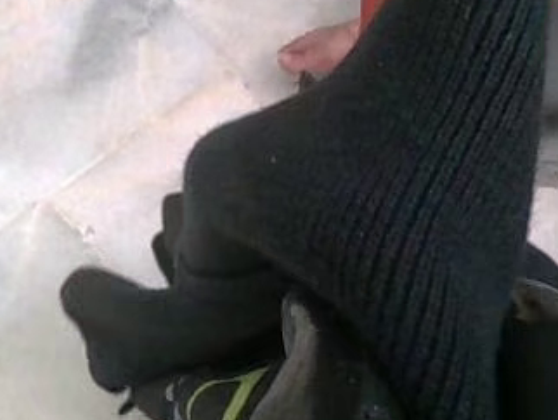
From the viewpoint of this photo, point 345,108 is 7.7 centimetres away.
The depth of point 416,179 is 6.8 centimetres.
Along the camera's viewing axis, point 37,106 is 85.9 centimetres out.
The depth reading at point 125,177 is 85.7 centimetres.
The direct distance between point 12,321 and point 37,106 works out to 24.9 centimetres.
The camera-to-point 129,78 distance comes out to 89.1 centimetres.
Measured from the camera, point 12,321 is 79.1 centimetres away.
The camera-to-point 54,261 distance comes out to 81.6 centimetres.
